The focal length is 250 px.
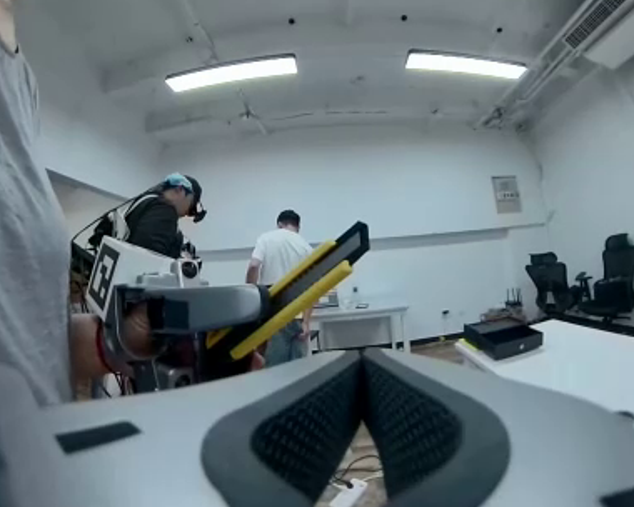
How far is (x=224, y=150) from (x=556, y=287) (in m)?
4.31

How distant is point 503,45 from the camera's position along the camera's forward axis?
163.3 cm

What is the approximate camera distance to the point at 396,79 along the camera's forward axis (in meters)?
2.28

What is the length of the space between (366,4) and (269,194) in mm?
2252

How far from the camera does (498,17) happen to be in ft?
4.40

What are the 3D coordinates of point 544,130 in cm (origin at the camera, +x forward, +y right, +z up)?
(229.3, 299.9, 159.6)

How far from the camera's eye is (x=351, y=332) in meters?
2.92

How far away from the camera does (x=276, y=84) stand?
2407 millimetres

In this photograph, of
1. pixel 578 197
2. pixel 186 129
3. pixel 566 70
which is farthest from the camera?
pixel 186 129

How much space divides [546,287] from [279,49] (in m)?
3.71

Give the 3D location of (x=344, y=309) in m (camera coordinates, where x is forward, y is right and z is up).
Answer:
(2.244, 0.239, -0.503)

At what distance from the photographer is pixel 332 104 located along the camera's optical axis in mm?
2592

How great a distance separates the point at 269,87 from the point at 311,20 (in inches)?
36.36

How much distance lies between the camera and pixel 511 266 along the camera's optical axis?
2.69m

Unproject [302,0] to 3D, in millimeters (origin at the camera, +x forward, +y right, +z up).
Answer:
(1491, -200, 2032)

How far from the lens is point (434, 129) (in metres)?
2.81

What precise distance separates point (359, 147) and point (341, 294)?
1812 mm

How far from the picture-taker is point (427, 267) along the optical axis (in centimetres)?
284.4

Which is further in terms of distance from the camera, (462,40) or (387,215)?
(387,215)

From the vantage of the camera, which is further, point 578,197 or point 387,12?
point 578,197

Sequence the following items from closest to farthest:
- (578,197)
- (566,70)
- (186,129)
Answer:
(566,70), (578,197), (186,129)

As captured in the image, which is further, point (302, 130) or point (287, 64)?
point (302, 130)

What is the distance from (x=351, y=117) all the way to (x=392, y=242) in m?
1.63
